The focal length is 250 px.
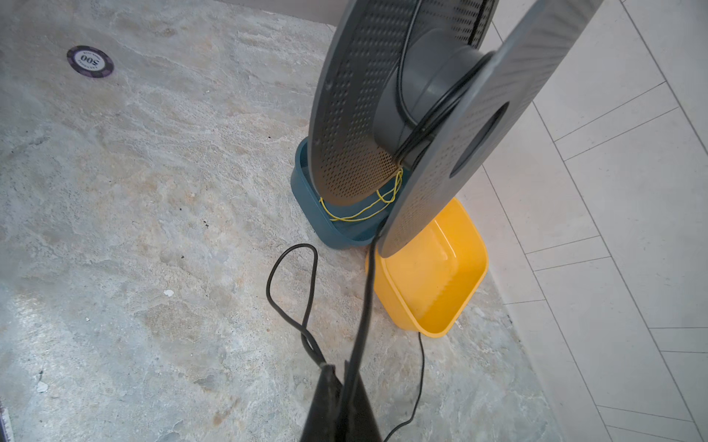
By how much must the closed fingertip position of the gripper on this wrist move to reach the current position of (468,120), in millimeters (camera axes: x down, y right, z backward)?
(-101, 60, -20)

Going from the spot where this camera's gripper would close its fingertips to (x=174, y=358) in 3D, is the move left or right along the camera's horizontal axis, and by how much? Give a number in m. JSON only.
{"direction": "left", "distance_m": 0.173}

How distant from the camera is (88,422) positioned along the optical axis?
0.22 m

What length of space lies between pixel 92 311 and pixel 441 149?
33.1 centimetres

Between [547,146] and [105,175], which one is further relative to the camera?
[547,146]

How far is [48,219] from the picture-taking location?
24.4 centimetres

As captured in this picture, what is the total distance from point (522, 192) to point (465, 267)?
0.19 m

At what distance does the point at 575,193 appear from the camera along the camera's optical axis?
1.466 ft

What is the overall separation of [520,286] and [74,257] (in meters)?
0.74

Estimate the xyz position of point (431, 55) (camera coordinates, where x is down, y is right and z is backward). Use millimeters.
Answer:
(-100, 53, -146)

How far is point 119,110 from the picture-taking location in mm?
300

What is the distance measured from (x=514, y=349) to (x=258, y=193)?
601 millimetres

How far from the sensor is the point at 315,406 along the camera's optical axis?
0.237ft

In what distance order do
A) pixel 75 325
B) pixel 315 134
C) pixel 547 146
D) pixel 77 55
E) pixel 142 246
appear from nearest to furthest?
pixel 315 134
pixel 75 325
pixel 142 246
pixel 77 55
pixel 547 146

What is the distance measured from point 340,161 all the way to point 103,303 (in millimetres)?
269

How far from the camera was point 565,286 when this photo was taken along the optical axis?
49.3 centimetres

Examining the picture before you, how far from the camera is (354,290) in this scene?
0.39 metres

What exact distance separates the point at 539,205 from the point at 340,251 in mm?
417

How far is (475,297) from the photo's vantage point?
0.52 meters

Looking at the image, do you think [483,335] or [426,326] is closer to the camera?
[426,326]

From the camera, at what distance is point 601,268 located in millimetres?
446

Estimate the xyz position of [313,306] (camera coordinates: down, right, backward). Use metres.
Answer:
(0.090, -0.039, -0.348)

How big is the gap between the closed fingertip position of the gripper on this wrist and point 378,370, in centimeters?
31.1

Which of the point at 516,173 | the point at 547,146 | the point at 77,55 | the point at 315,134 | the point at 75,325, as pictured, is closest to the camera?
the point at 315,134

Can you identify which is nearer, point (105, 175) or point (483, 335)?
point (105, 175)

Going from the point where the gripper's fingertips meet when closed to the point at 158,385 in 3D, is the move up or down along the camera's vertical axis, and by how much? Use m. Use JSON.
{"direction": "down", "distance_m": 0.087}

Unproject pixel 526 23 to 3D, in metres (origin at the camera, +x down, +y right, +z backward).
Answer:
(-0.074, 0.069, -0.092)
